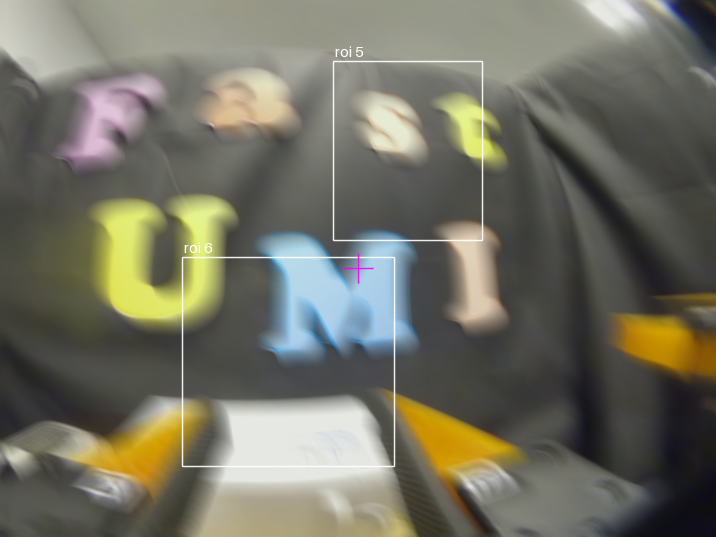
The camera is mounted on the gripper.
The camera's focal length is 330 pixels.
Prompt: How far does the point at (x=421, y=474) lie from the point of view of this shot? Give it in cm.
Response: 8.1

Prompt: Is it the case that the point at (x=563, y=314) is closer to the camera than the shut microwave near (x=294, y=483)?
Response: no

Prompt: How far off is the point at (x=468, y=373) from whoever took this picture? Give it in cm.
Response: 85.0

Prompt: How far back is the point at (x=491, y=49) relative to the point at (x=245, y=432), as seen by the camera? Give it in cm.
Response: 131.1

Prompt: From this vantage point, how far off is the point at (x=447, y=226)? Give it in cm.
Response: 90.7

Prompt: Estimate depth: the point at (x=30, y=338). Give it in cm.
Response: 48.4

